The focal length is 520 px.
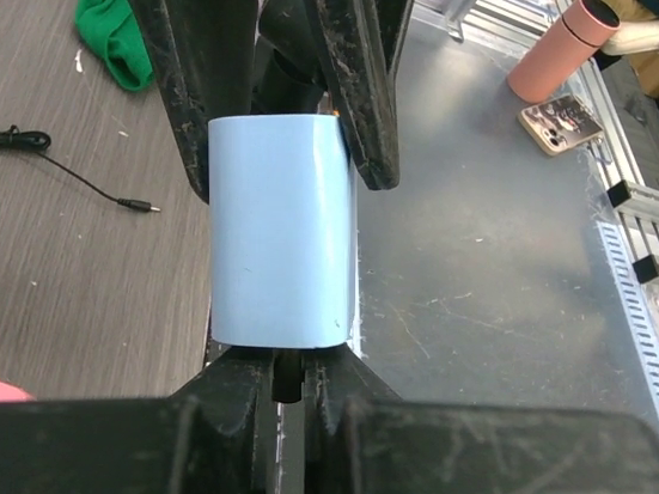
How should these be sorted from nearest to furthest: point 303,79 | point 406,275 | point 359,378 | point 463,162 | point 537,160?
point 359,378 < point 303,79 < point 406,275 < point 463,162 < point 537,160

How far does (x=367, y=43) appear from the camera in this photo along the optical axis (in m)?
0.09

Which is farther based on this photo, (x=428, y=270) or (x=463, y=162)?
(x=463, y=162)

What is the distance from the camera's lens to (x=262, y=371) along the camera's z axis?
0.303 ft

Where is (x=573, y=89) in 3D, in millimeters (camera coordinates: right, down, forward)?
(379, -246, 830)

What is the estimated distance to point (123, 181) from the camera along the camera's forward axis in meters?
0.42

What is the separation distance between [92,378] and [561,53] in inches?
26.56

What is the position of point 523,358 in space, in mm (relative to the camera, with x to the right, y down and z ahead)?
(186, 107, 508)

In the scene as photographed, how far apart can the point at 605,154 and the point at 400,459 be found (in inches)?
33.46

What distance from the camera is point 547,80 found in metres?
0.72

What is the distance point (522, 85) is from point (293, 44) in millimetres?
438

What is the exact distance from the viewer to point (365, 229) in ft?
1.66

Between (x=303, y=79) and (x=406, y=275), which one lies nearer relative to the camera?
(x=303, y=79)

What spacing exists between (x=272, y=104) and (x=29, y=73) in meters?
0.22

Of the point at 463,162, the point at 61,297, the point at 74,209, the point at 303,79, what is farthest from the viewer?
the point at 463,162

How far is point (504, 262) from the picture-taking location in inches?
22.25

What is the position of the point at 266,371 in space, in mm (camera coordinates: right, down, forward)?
(-12, 23, 93)

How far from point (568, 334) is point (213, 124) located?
21.36 inches

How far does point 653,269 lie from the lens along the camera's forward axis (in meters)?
0.64

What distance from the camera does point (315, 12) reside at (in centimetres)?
9.0

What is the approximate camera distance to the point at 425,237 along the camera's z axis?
53.5cm

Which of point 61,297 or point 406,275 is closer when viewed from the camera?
point 61,297

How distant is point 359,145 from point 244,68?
0.04 meters
